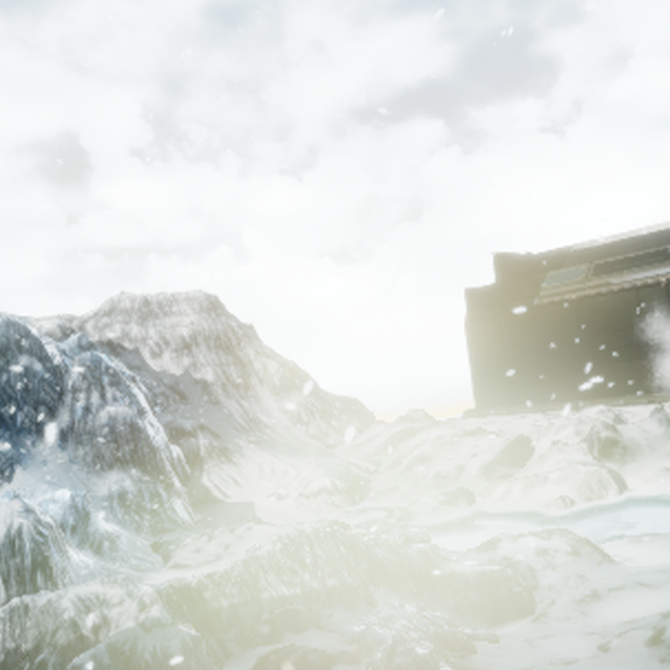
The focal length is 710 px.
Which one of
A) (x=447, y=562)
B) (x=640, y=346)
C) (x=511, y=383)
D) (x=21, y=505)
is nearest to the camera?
(x=447, y=562)

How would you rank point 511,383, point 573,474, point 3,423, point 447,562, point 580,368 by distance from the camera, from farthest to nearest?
point 511,383
point 580,368
point 3,423
point 573,474
point 447,562

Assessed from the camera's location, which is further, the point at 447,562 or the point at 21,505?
the point at 21,505

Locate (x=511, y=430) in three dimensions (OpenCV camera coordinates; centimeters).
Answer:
(409, 227, 1588)

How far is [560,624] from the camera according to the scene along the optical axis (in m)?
5.91

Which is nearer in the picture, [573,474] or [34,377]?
[573,474]

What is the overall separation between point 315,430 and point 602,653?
45.2 feet

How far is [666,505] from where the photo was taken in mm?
10510

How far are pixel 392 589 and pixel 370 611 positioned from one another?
644mm

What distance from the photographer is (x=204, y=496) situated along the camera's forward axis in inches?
561

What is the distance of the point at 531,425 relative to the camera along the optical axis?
15.4 meters

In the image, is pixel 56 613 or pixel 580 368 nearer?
pixel 56 613

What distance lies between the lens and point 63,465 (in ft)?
44.7

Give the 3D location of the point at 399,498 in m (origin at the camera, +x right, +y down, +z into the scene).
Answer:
(1.26, 3.20, 13.28)

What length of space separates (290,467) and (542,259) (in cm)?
1135

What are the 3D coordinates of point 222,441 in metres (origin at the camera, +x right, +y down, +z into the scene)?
(-2.59, 2.58, 16.56)

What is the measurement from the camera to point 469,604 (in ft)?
20.7

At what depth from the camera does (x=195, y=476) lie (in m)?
15.0

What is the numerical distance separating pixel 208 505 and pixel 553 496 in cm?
682

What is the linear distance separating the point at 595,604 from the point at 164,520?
854 centimetres

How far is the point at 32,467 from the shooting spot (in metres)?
13.4

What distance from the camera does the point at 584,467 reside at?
36.9 ft

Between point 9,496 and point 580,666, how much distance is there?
8.17 m
